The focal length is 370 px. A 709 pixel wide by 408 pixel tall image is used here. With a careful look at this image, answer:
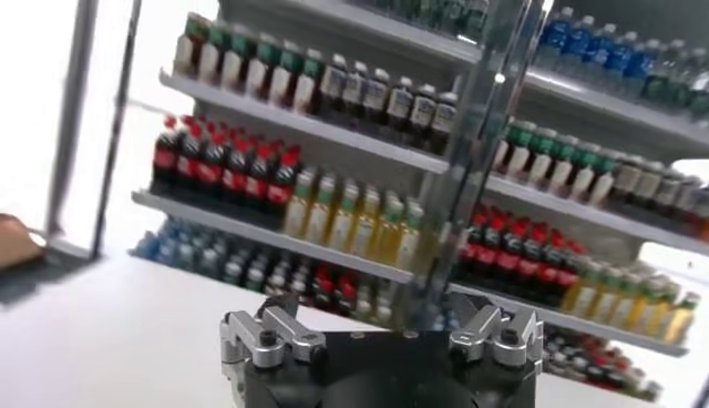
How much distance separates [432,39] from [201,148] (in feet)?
2.415

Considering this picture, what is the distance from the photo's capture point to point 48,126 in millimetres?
1632

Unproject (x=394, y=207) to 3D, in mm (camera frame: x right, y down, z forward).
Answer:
(114, 2, 1123)

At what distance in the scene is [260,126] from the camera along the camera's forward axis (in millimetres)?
1338

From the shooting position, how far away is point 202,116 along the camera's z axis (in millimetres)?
1337

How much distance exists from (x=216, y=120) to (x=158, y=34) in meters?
0.518

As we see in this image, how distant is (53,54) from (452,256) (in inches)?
72.82

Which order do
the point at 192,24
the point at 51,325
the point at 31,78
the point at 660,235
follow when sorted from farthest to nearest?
the point at 31,78
the point at 660,235
the point at 192,24
the point at 51,325

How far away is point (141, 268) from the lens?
1.863ft

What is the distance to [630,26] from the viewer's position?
1.362m

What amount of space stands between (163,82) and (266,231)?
1.684ft

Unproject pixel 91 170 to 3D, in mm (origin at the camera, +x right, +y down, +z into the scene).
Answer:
(-1243, -173, 1681)

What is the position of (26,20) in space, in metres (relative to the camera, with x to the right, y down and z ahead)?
(-1.390, -0.781, 1.517)

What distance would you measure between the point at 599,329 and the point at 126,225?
6.377 ft

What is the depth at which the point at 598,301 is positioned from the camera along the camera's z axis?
46.66 inches

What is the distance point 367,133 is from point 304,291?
52.8 cm

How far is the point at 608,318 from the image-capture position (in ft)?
3.930

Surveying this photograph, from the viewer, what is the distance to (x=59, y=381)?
34.6 centimetres

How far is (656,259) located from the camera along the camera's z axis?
1531 millimetres

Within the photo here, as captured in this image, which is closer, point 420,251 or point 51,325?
point 51,325

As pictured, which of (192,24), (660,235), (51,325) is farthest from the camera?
(660,235)

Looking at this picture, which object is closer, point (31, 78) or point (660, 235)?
point (660, 235)

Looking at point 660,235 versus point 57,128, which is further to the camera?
point 57,128
